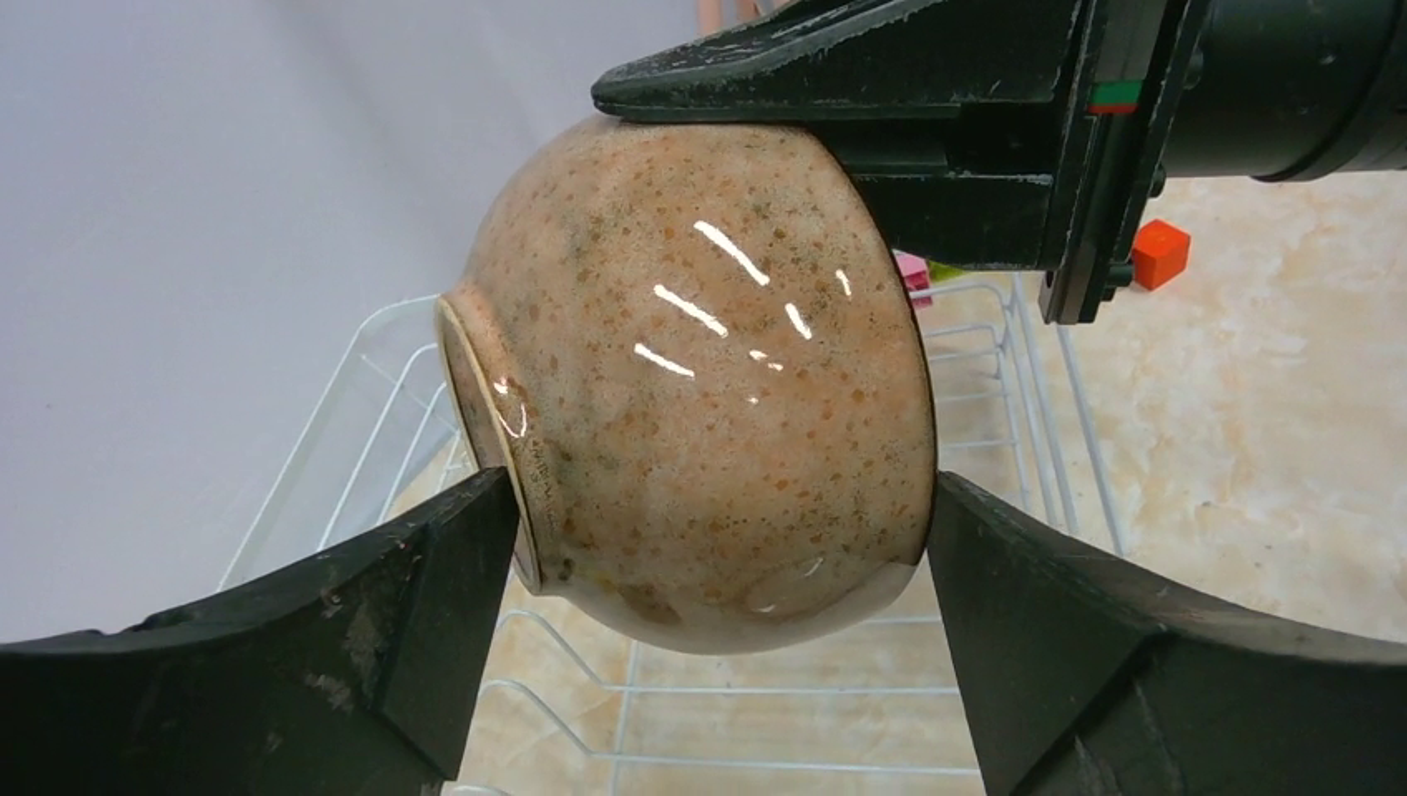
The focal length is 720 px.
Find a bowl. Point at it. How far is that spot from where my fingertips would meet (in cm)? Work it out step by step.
Where the fingertips would meet: at (715, 491), depth ≈ 14.9 cm
Bowl: at (681, 344), depth ≈ 11.4 cm
Forward = object depth - fingertip depth = 11.4 - 14.9 = -3.5 cm
Right of the fingertips ≈ -0.5 cm
Down from the fingertips ≈ -2.8 cm
Total distance = sqrt(forward^2 + right^2 + down^2) = sqrt((-3.5)^2 + (-0.5)^2 + (-2.8)^2) = 4.5 cm
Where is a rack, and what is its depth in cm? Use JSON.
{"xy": [608, 717], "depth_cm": 36.5}
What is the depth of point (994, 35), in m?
0.109
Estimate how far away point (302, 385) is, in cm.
48.4
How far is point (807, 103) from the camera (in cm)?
12.0
